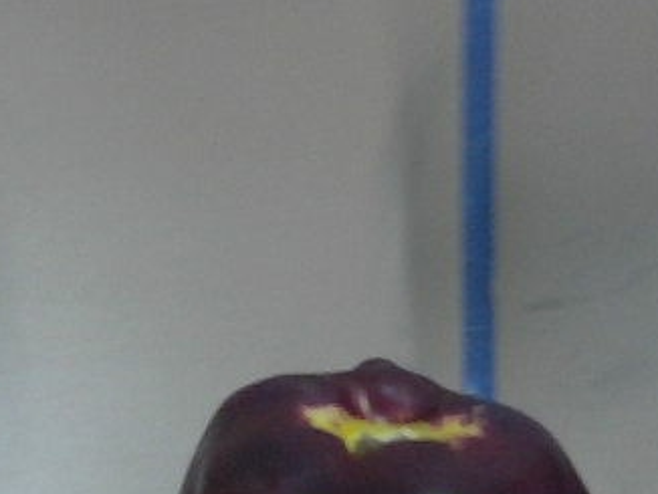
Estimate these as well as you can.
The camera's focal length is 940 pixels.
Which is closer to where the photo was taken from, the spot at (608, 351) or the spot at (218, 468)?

spot at (218, 468)

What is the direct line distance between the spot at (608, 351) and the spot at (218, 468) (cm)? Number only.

17.4

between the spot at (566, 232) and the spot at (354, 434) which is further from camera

spot at (566, 232)

